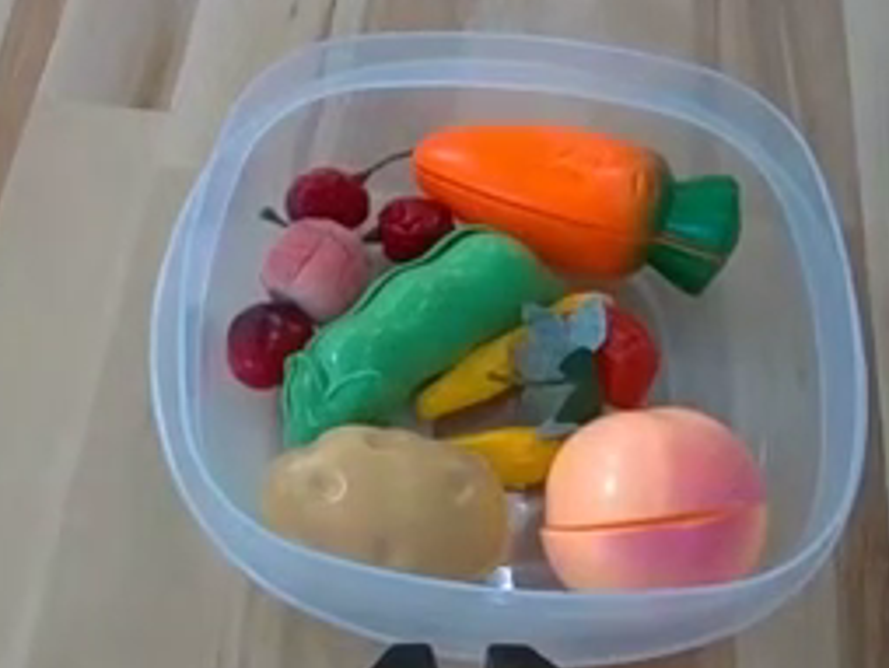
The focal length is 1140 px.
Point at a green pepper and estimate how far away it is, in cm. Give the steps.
Position in the image: (418, 330)
Endpoints: (283, 443), (519, 246)
Apparent size = sqrt((519 - 283)^2 + (443 - 246)^2) = 307 px
Real size ≈ 8.2 cm
Distance from the camera = focal length * real size / apparent size = 1140 * 8.2 / 307 = 30.4 cm
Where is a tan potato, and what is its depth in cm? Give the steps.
Position in the image: (383, 498)
Endpoints: (272, 474), (509, 521)
Apparent size = sqrt((509 - 272)^2 + (521 - 474)^2) = 242 px
Real size ≈ 6.1 cm
Distance from the camera = focal length * real size / apparent size = 1140 * 6.1 / 242 = 28.7 cm
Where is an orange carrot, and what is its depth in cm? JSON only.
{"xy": [537, 197], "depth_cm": 30.6}
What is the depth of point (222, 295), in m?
0.336
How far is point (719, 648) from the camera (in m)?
0.296
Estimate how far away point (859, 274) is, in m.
0.352
